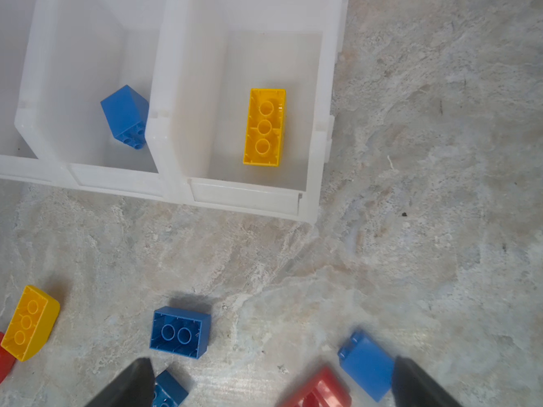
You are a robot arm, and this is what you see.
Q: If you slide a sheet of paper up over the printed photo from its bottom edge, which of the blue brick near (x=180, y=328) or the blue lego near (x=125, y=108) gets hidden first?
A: the blue brick
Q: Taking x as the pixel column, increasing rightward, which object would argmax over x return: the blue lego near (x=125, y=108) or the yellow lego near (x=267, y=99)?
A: the yellow lego
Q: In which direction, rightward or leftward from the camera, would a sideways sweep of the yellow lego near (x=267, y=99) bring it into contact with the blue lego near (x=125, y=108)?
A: leftward
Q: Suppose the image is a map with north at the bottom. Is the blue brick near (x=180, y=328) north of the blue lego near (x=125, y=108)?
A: yes
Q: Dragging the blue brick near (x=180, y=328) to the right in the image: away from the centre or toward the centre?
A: toward the centre
